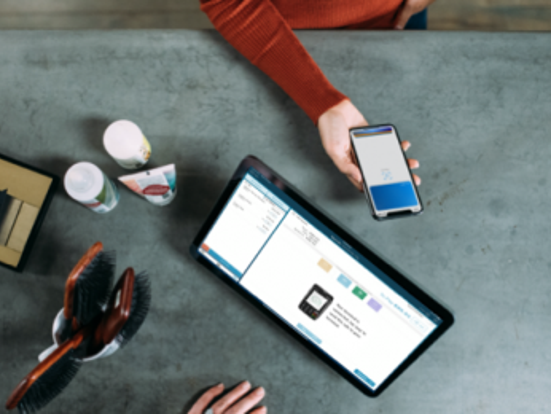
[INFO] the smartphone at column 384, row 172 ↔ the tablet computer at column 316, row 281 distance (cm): 19.8
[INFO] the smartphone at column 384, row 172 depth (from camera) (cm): 71.7
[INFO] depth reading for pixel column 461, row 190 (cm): 77.1
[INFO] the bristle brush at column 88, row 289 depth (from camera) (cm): 63.7
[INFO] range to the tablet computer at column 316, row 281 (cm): 65.7
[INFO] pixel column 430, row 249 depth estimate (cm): 76.4
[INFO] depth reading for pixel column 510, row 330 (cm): 75.0
